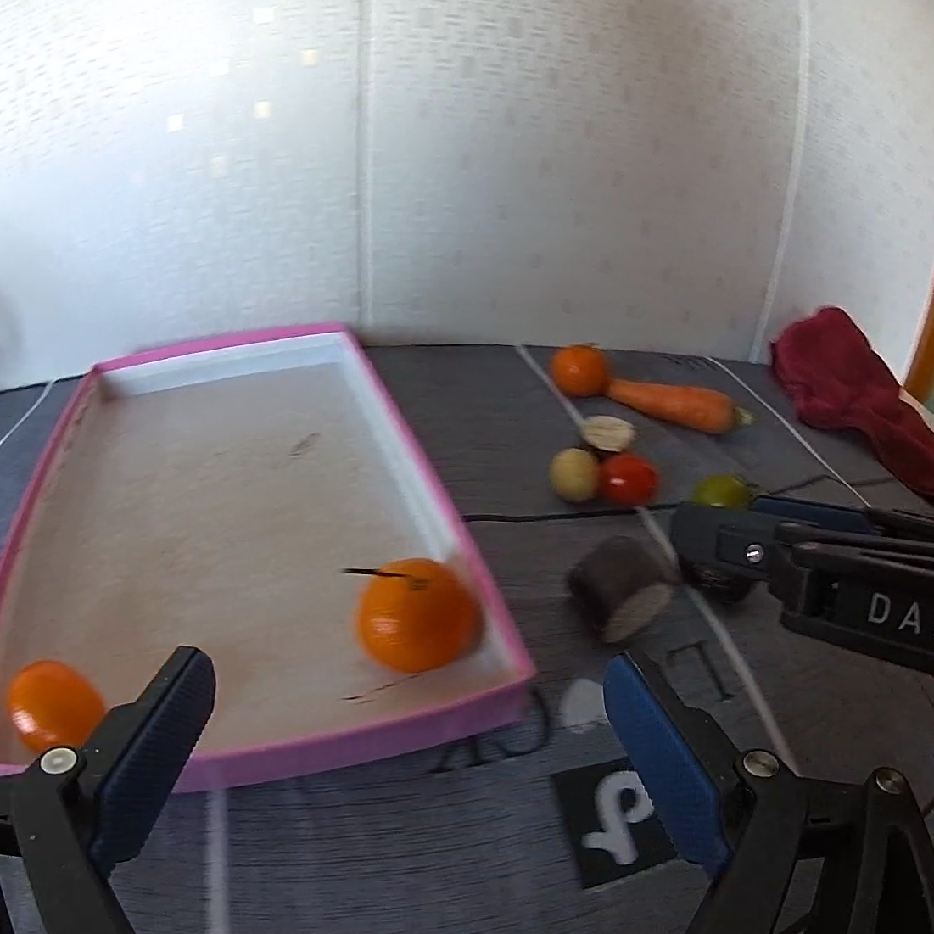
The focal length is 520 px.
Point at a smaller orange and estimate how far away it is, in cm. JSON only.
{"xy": [579, 370], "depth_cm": 32.7}
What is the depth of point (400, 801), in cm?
14.1
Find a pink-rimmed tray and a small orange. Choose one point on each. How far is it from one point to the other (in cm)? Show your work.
Pink-rimmed tray: pixel (207, 489), depth ≈ 25.3 cm
Small orange: pixel (419, 618), depth ≈ 16.1 cm
Difference in the image plane ≈ 11.5 cm
Depth difference = 25.3 − 16.1 = 9.2 cm
Distance = √(difference in the image plane² + depth difference²) = √(11.5² + 9.2²) = 14.7 cm
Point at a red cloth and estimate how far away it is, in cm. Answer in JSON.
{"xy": [838, 385], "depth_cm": 33.4}
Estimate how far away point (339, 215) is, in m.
0.326
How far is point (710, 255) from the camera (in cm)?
36.8
